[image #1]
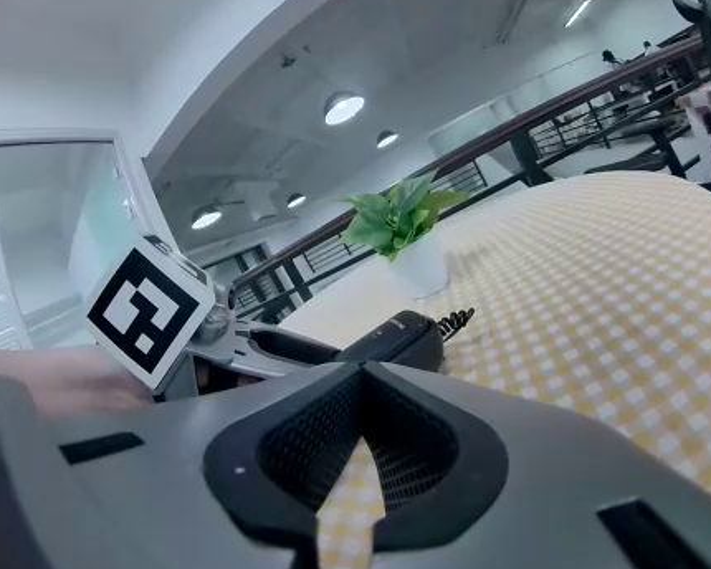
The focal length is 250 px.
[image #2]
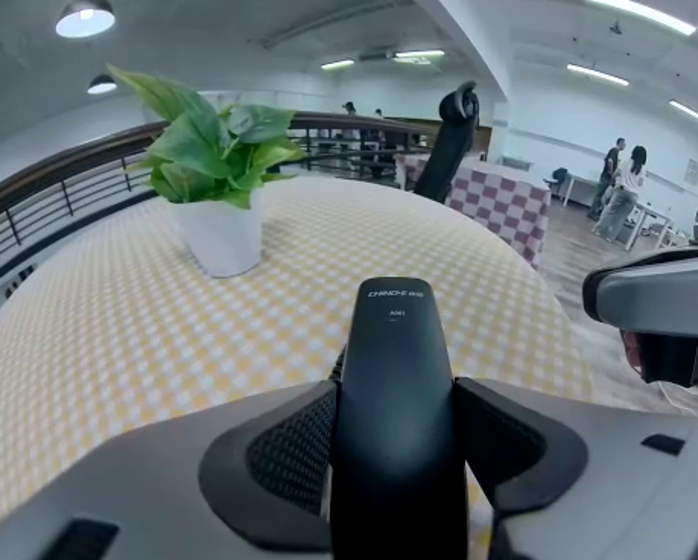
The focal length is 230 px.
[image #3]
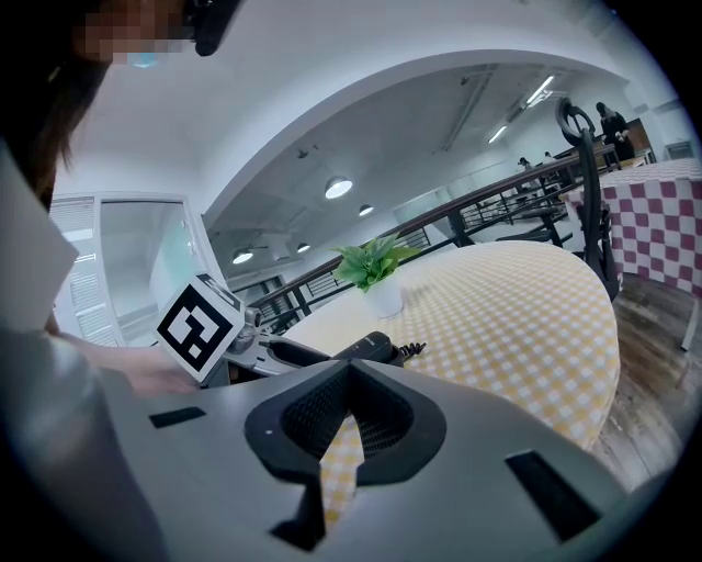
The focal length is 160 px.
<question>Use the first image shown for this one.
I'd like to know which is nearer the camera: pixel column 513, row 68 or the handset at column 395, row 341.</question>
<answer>handset at column 395, row 341</answer>
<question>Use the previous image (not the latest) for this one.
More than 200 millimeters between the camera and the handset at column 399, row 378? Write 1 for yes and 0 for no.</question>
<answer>0</answer>
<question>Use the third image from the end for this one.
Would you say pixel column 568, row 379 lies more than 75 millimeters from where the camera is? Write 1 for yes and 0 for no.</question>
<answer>1</answer>
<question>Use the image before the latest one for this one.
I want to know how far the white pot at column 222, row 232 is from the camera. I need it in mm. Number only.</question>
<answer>224</answer>
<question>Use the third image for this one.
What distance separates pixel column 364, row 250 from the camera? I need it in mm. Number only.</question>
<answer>399</answer>
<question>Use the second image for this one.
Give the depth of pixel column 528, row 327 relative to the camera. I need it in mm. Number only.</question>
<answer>186</answer>
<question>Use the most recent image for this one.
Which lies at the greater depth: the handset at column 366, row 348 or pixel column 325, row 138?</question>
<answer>pixel column 325, row 138</answer>
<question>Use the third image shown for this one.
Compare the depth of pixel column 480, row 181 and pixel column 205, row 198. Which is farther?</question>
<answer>pixel column 480, row 181</answer>
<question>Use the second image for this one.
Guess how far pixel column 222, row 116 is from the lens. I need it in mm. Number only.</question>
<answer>195</answer>
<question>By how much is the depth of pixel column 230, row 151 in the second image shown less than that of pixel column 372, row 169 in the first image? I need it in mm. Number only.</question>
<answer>5728</answer>
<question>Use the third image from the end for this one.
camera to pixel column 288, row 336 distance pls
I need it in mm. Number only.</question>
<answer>230</answer>
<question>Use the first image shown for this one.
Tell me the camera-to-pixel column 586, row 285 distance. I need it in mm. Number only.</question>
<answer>202</answer>
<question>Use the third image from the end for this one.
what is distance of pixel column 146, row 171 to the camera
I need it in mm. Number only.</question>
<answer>1509</answer>
